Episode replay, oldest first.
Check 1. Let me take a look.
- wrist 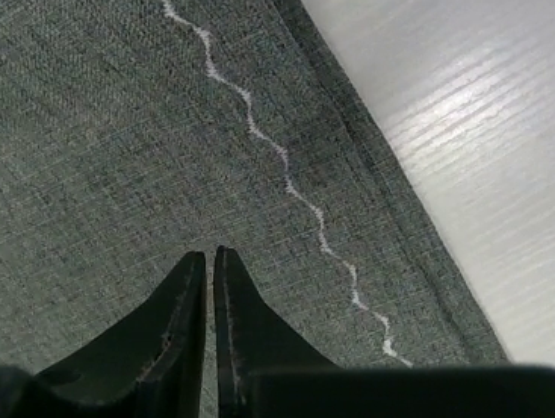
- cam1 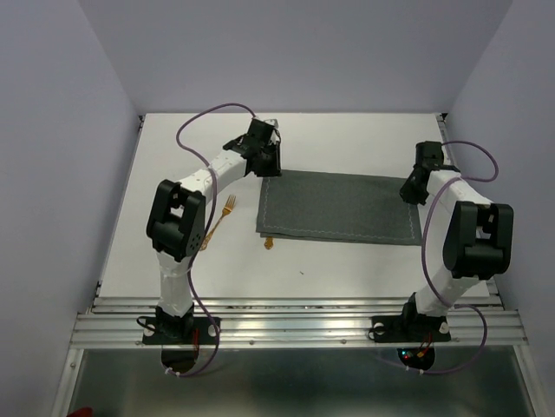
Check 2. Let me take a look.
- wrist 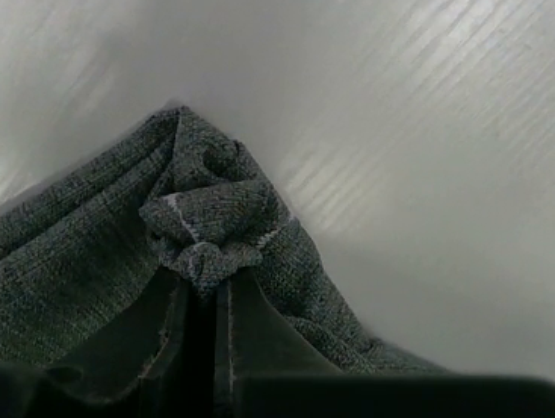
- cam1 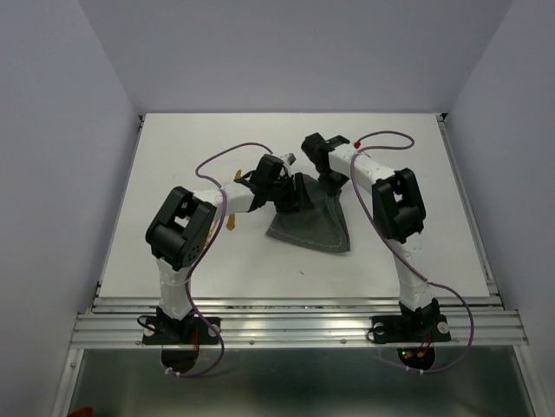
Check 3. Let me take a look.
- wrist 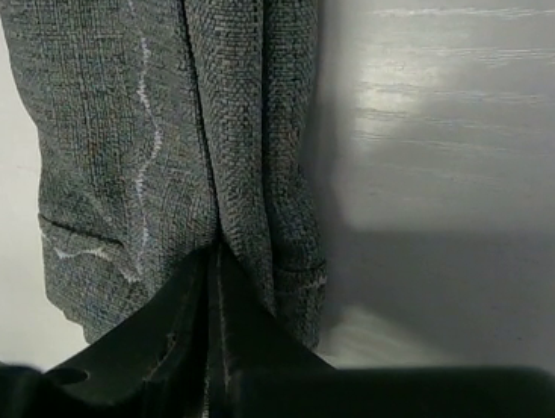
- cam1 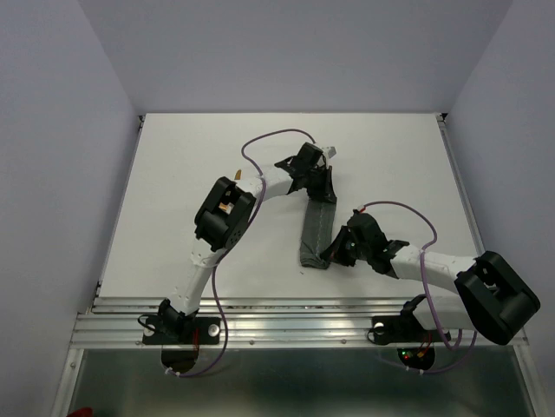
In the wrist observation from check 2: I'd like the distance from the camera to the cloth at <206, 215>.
Approximately 13 cm
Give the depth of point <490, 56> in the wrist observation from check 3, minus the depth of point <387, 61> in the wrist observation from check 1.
-7 cm
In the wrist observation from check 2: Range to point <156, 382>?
Approximately 7 cm
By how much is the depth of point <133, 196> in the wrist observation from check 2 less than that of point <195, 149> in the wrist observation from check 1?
3 cm
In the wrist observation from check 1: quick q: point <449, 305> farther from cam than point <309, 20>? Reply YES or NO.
YES
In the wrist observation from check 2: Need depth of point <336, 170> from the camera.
Approximately 16 cm
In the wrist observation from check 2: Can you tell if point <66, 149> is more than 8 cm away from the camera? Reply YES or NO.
YES
